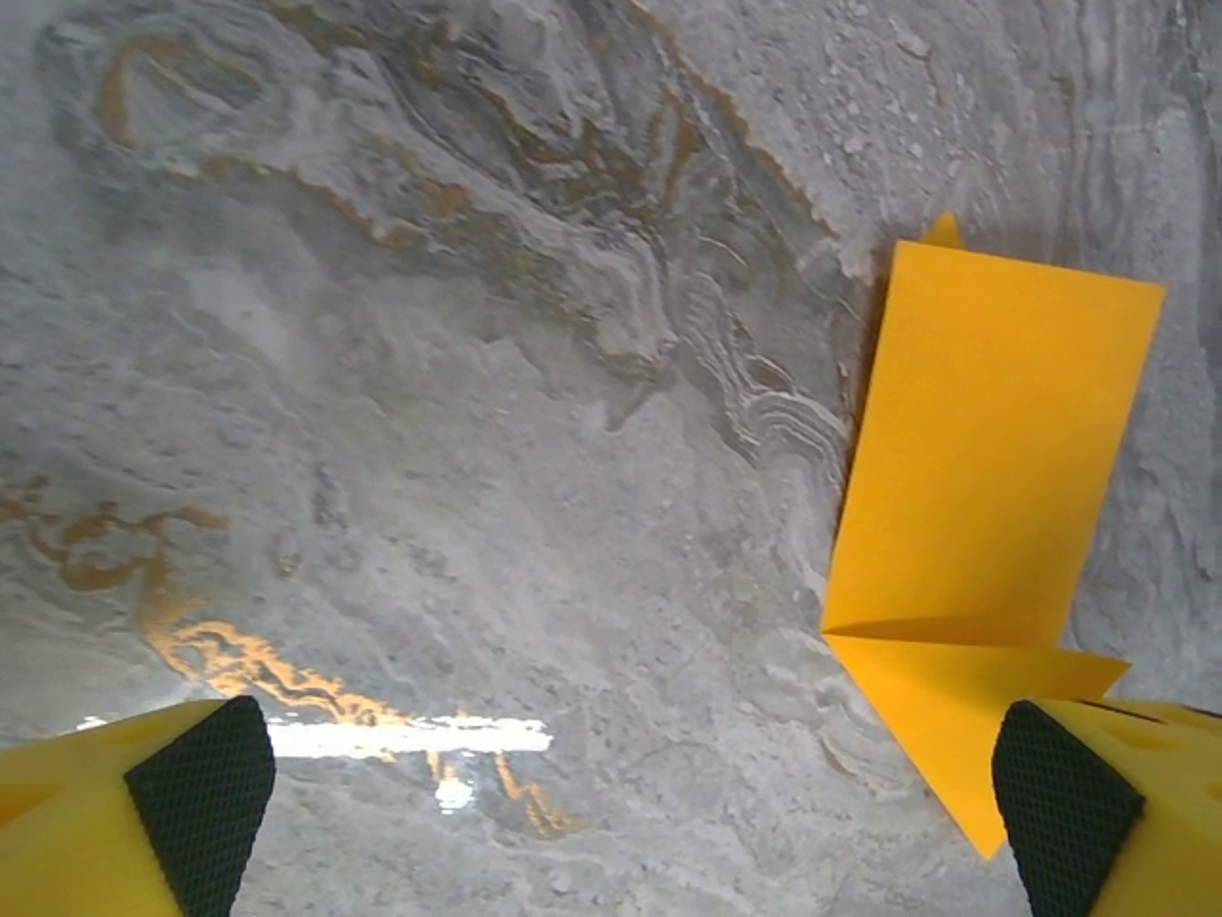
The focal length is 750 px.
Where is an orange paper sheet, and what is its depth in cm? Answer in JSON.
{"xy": [1007, 362], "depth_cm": 20.3}
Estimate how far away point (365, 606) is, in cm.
12.7
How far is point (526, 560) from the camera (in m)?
0.143
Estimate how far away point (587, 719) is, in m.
0.159
